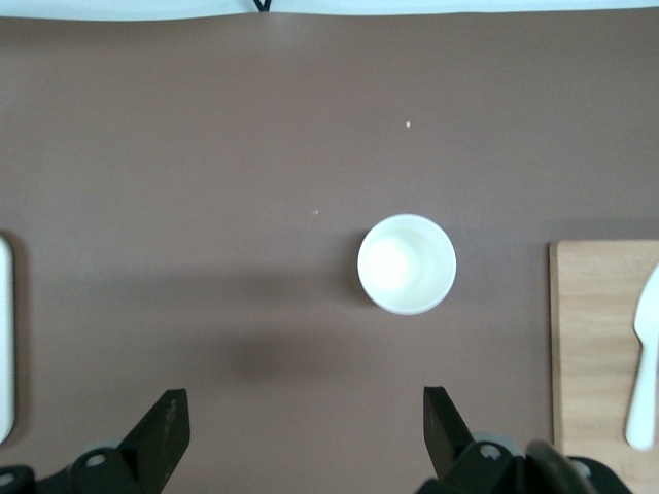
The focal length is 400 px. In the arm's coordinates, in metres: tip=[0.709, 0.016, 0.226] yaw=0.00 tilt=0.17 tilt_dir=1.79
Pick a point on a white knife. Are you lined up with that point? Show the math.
White knife: pixel (639, 432)
Spot straight below the gripper: (327, 322)
Offset right in the picture ≈ 0.285 m
Offset up in the picture ≈ -0.101 m
Picture right, in the arm's axes = (cos(yaw), sin(yaw)) = (cos(0.00), sin(0.00)) = (1.000, 0.000)
Picture up, in the arm's axes = (-sin(yaw), cos(yaw)) = (0.000, 1.000)
Move = offset right * picture right + offset up * picture up = 0.285 * (1.000, 0.000) + (-0.101) * (0.000, 1.000) = (0.285, -0.101) m
New position = tip + move = (0.709, 0.016) + (0.285, -0.101) = (0.994, -0.085) m
Length of the move = sqrt(0.285^2 + (-0.101)^2) = 0.302 m
Lined up (within 0.02 m)? 0.302 >= 0.02, so no
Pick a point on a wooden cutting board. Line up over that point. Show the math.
Wooden cutting board: pixel (598, 277)
Spot straight below the gripper: (327, 322)
Offset right in the picture ≈ 0.255 m
Offset up in the picture ≈ 0.041 m
Picture right, in the arm's axes = (cos(yaw), sin(yaw)) = (cos(0.00), sin(0.00)) = (1.000, 0.000)
Picture up, in the arm's axes = (-sin(yaw), cos(yaw)) = (0.000, 1.000)
Move = offset right * picture right + offset up * picture up = 0.255 * (1.000, 0.000) + 0.041 * (0.000, 1.000) = (0.255, 0.041) m
New position = tip + move = (0.709, 0.016) + (0.255, 0.041) = (0.964, 0.057) m
Length of the move = sqrt(0.255^2 + 0.041^2) = 0.258 m
Already lined up (within 0.02 m)? 0.258 >= 0.02, so no
